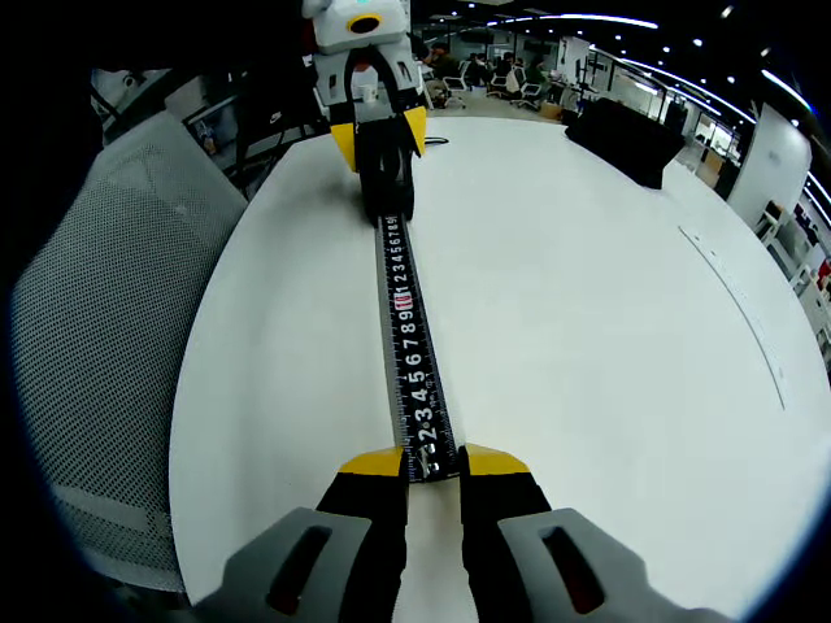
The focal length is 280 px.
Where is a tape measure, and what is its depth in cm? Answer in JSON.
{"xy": [425, 434], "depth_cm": 11.6}
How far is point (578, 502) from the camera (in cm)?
10.3
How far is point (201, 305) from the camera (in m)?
0.191
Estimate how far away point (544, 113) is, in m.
3.170
